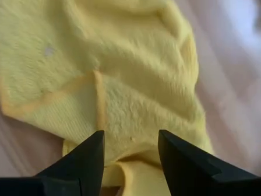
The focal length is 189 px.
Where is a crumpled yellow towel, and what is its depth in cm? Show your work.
Position in the image: (118, 87)
Edge pixels: (0, 104), (201, 104)
Size in pixels = 201 − 0 = 201 px
Real size ≈ 16.4 cm
Distance from the camera = focal length × real size / size in pixels = 189 × 16.4 / 201 = 15.4 cm
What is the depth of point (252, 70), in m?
0.204
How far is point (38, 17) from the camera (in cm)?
14.9
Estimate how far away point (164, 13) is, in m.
0.155
